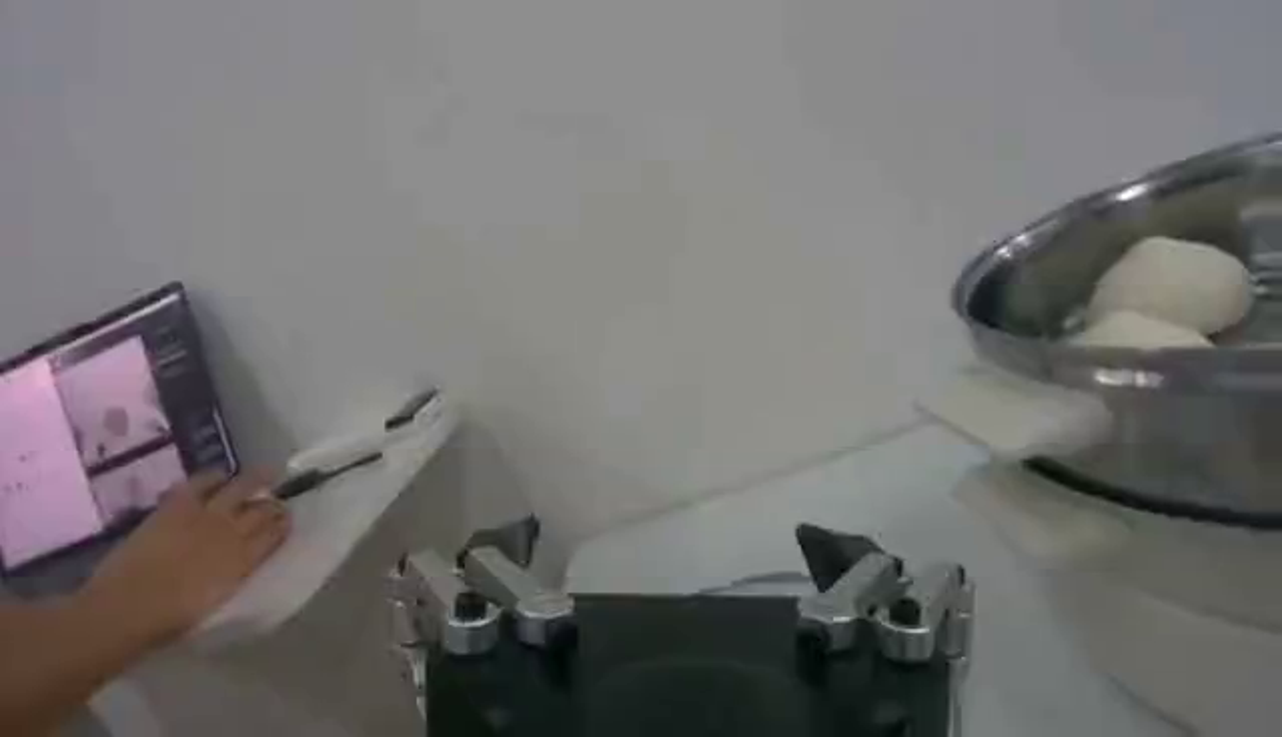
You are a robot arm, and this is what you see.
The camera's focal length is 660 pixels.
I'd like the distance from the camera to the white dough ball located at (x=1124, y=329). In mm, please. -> 310
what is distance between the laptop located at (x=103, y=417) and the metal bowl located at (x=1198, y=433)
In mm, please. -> 993
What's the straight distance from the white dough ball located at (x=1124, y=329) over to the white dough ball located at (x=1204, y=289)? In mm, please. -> 92
